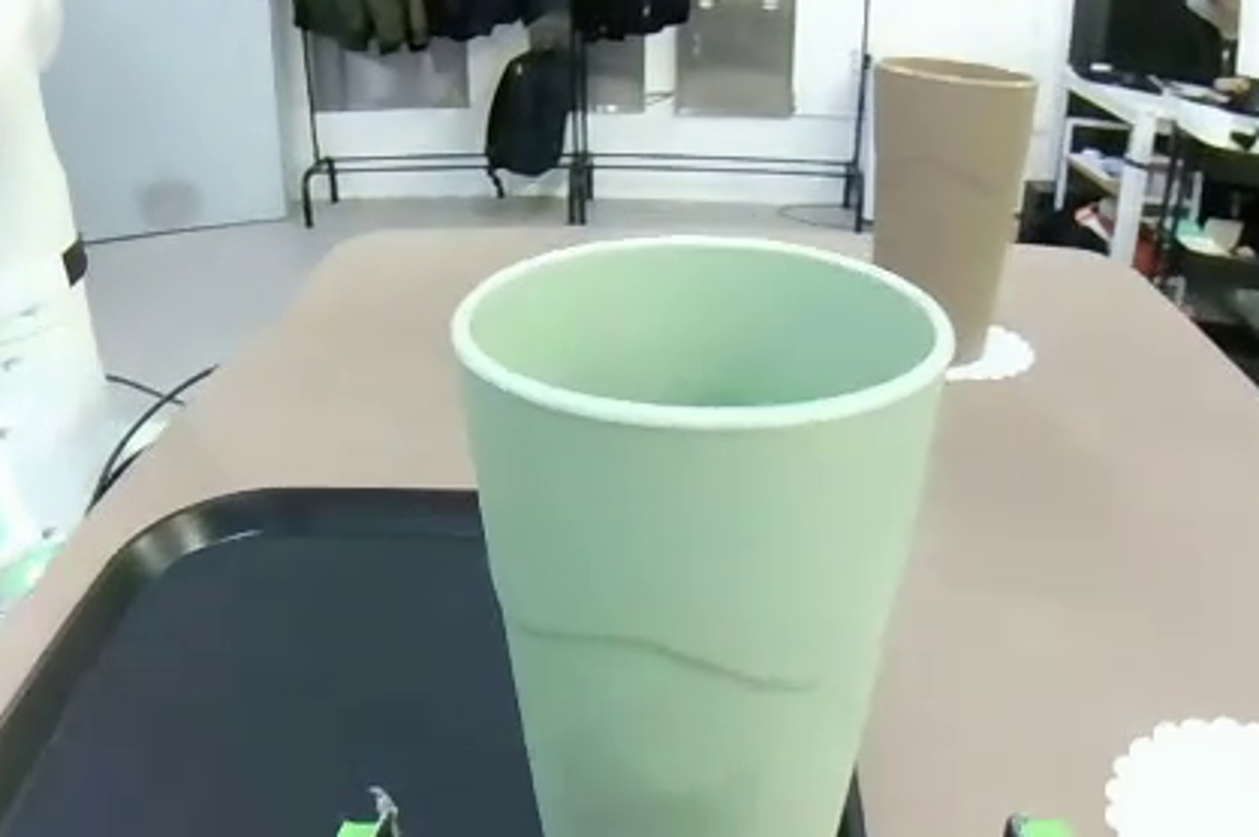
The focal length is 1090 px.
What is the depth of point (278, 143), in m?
3.627
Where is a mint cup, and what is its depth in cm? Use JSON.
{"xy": [703, 416], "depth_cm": 15.1}
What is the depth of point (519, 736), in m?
0.325
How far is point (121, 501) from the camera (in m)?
0.439
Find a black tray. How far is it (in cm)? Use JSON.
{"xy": [287, 654], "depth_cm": 35.4}
